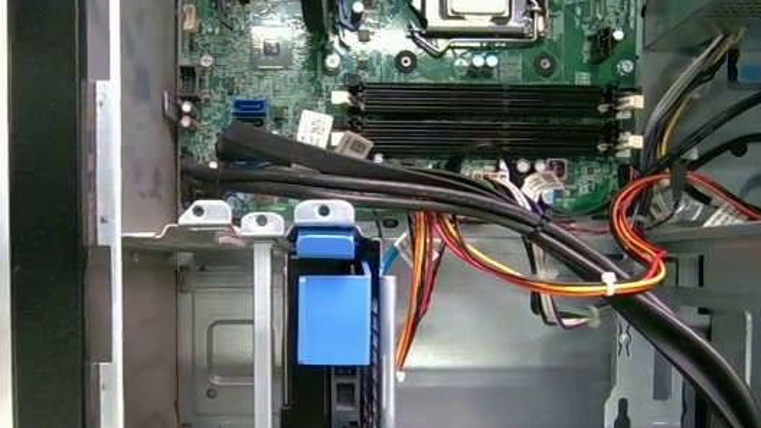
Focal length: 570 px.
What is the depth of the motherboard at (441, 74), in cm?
30.3
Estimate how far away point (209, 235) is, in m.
0.18
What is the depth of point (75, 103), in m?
0.15
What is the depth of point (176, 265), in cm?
31.4
